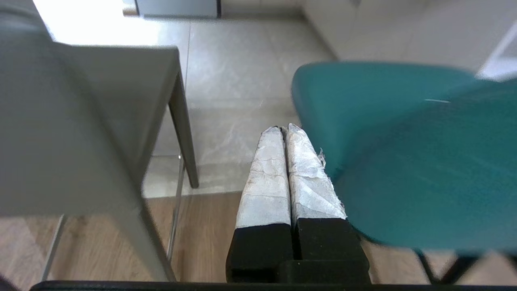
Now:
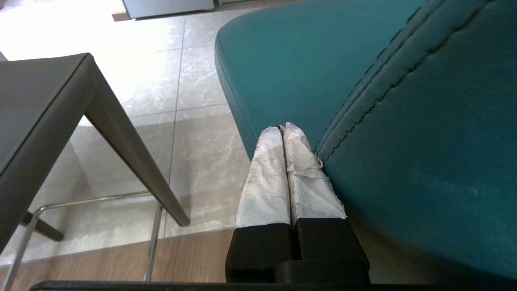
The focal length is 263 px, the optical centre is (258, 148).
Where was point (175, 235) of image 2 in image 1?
[187, 194]
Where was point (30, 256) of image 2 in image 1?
hidden
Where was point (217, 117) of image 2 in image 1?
[219, 109]
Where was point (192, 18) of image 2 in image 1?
[196, 23]
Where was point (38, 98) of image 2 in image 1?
[152, 70]
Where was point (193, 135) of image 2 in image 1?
[200, 121]
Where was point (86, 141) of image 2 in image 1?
hidden
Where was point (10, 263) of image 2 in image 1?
hidden
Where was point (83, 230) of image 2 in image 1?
hidden
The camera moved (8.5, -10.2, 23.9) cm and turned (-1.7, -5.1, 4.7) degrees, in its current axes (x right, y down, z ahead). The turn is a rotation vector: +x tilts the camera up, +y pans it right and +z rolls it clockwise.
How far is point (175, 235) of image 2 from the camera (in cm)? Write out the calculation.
In image 1: (187, 194)
Lens distortion: small
Corrected for the turn = (187, 194) rotated by (1.7, 5.1, -4.7) degrees = (215, 190)
Parallax in y = 190 - 235 = -45 px
Pixels from centre = 190 - 148 = 42 px
Depth = (focal length * move down - pixels from centre * move ahead) / parallax = (263 * (-10.2) - 42 * 23.9) / (-45) = (-2682.6 - 1003.8) / (-45) = -3686.4 / (-45) = 81.9 cm
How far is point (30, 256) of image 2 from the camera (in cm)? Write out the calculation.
In image 1: hidden, so can't triangulate
Estimated depth ~ 77.4 cm
